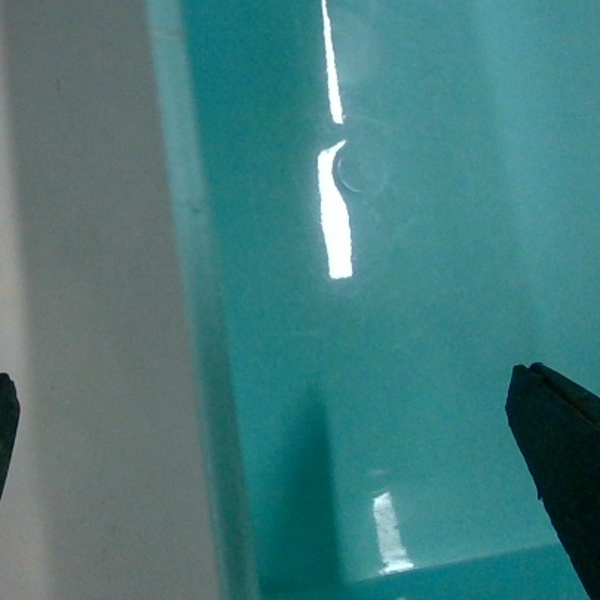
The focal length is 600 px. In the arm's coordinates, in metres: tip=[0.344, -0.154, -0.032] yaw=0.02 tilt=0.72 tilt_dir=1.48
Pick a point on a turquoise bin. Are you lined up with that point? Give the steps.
Turquoise bin: pixel (421, 80)
Spot straight below the gripper: (226, 381)
Gap right in the image ~ 0.060 m
Gap up in the image ~ 0.086 m
Image right, in the arm's axes = (cos(yaw), sin(yaw)) = (cos(0.02), sin(0.02)) = (1.000, 0.020)
Image up, in the arm's axes = (-sin(yaw), cos(yaw)) = (-0.020, 1.000)
Move = gap right * image right + gap up * image up = 0.060 * (1.000, 0.020) + 0.086 * (-0.020, 1.000) = (0.058, 0.087) m
Goal = tip + move = (0.344, -0.154) + (0.058, 0.087) = (0.402, -0.067) m
Length of the move = sqrt(0.058**2 + 0.087**2) = 0.105 m
Lined up (within 0.02 m)? 0.105 >= 0.02, so no
